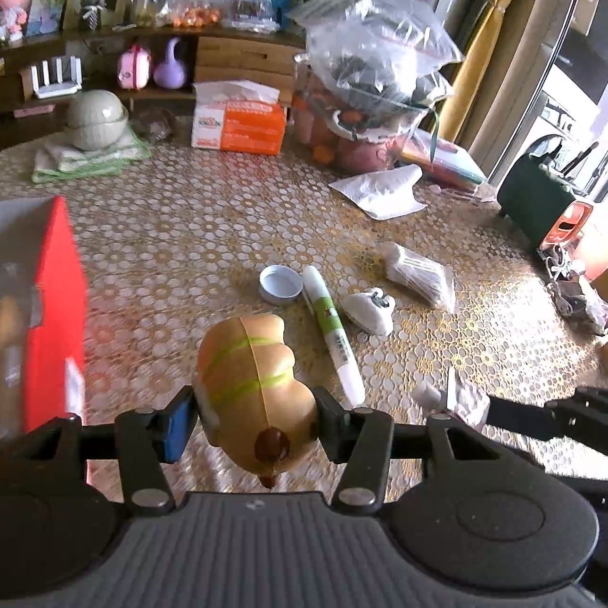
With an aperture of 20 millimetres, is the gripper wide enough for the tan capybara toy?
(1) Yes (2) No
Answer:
(2) No
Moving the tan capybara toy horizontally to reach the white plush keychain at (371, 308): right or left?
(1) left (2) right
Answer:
(2) right
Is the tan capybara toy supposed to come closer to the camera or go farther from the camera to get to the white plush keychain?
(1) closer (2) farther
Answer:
(2) farther
